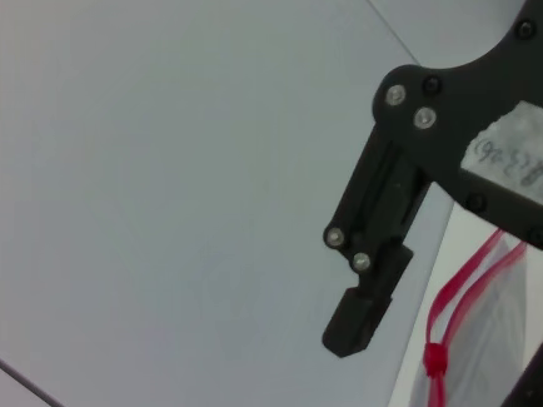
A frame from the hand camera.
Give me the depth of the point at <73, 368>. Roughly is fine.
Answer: 37 cm
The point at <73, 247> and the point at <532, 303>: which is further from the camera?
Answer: the point at <532, 303>
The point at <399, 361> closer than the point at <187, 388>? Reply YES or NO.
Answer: NO
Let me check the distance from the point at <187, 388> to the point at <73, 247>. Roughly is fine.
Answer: 10 cm
